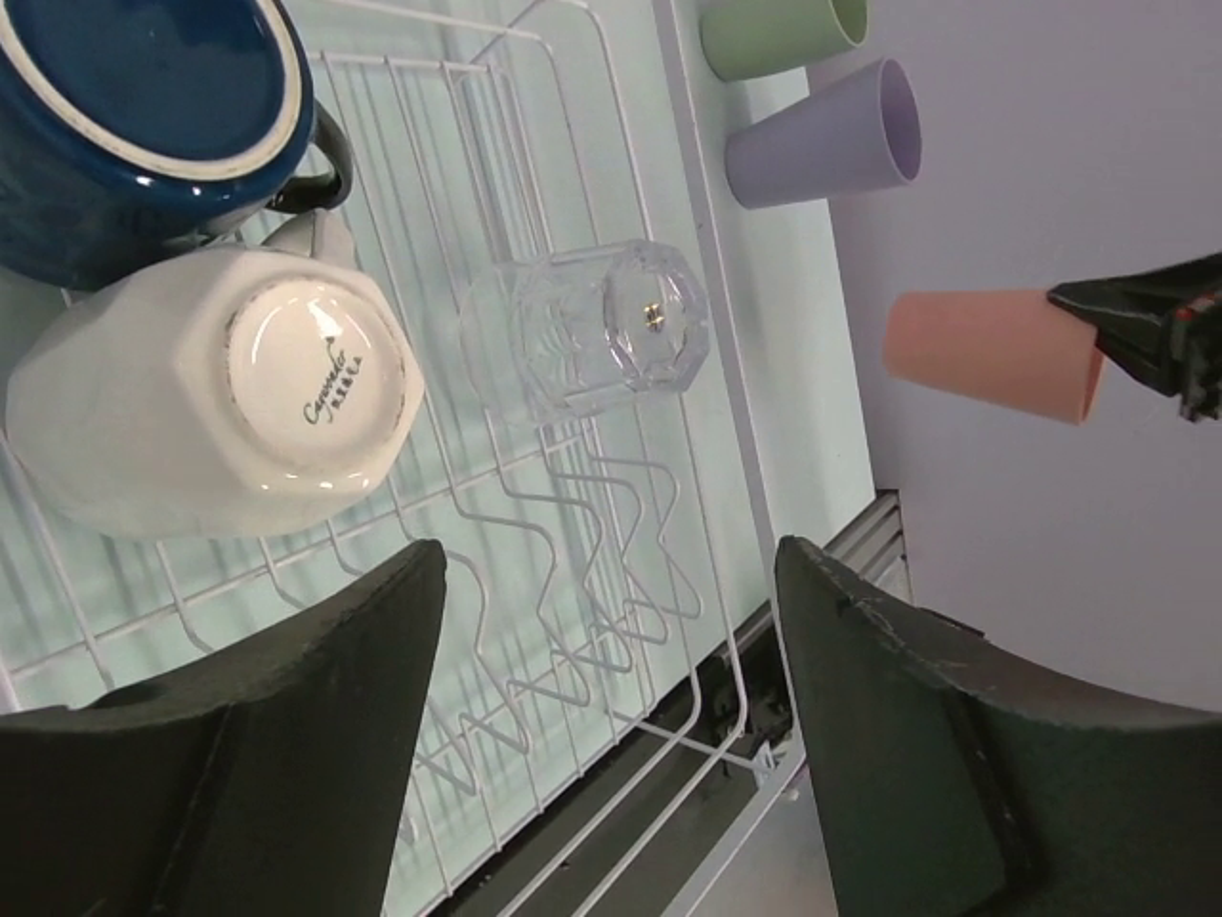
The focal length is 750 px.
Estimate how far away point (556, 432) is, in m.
0.43
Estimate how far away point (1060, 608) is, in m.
0.76
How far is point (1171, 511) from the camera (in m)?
0.67
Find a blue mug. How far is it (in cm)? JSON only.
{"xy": [136, 115], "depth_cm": 17.7}
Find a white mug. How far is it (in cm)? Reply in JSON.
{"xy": [230, 390], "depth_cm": 16.2}
